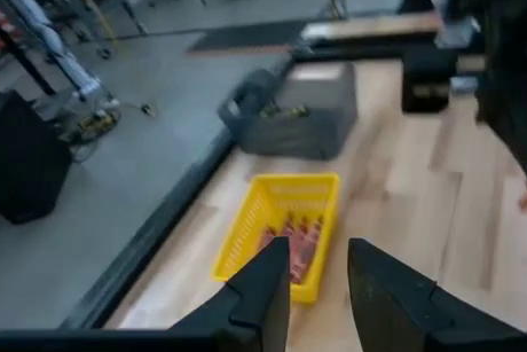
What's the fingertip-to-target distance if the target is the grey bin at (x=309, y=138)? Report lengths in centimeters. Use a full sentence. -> The distance separating the grey bin at (x=309, y=138) from the fingertips is 42.0 centimeters.
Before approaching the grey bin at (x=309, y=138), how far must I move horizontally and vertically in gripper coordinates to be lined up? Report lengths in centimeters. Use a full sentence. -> The sideways and vertical offset from the gripper's axis to the grey bin at (x=309, y=138) is 2.1 centimeters to the right and 5.5 centimeters down.
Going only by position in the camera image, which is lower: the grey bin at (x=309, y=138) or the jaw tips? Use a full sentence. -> The jaw tips are lower in the camera image.
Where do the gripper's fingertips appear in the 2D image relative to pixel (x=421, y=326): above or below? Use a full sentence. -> The gripper's fingertips appear above pixel (x=421, y=326) in the 2D image.
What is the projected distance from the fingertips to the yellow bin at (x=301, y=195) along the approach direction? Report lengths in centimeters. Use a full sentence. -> The forward offset of the yellow bin at (x=301, y=195) from the gripper's fingertips along the gripper's pointing direction is 34.2 centimeters.
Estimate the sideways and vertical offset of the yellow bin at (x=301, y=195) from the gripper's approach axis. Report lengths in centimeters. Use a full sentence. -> Aligning the claw with the yellow bin at (x=301, y=195) in the gripper frame takes 0.8 centimeters to the right and 11.3 centimeters down.
